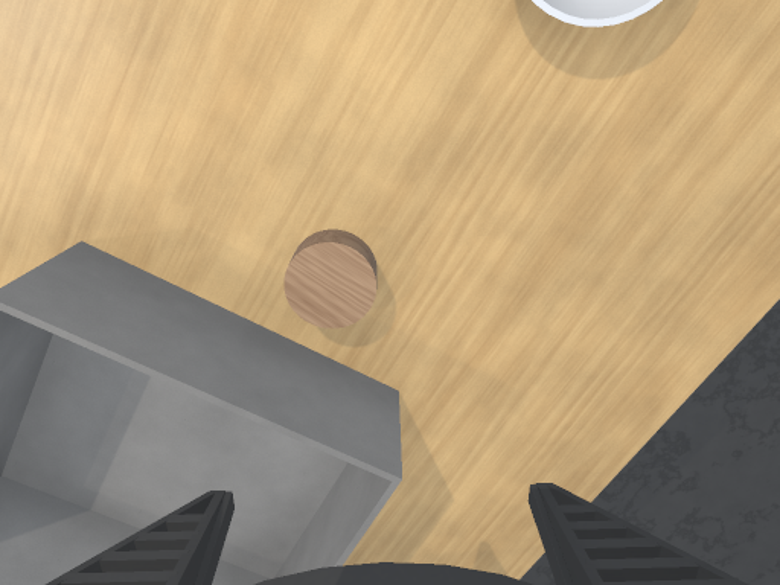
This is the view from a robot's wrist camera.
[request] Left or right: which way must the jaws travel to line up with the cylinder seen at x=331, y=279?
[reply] left
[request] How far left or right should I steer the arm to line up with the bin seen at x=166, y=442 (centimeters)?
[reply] 13.3 to the left
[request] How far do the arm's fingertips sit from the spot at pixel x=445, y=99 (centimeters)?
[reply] 21.6
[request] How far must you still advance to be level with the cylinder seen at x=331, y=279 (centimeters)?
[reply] 17.9
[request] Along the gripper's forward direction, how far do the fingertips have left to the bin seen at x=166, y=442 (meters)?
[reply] 0.199
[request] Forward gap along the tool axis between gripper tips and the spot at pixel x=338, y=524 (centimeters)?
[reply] 14.8
